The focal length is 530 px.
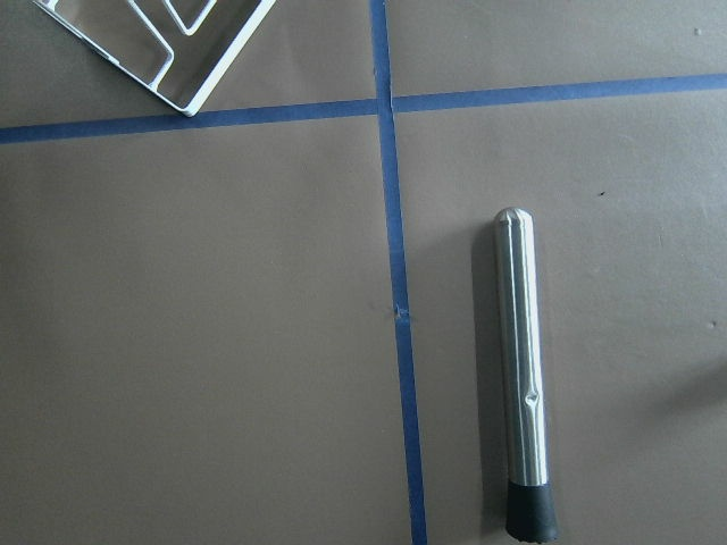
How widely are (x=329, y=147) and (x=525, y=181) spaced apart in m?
0.128

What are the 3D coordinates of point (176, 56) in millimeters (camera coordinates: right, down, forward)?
(-117, -137, 330)

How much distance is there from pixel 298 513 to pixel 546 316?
8.24 inches

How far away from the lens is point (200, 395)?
343 millimetres

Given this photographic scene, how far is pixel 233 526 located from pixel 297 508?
0.043m

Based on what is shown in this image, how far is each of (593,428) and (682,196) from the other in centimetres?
16.4

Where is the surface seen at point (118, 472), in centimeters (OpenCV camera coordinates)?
(-16.0, 12.9, 34.3)

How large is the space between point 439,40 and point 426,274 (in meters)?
0.149

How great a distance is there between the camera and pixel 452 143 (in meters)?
0.340

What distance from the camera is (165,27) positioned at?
329 millimetres

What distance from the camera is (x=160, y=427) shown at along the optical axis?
34.3 centimetres

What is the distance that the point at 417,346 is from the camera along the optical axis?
0.345 metres

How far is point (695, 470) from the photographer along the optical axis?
1.166 ft

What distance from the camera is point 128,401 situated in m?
0.341

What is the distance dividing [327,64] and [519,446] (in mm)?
270

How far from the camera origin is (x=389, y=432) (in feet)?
1.140

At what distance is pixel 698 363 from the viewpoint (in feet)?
1.154

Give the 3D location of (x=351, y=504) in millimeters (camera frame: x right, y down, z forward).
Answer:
(-8, 152, 349)
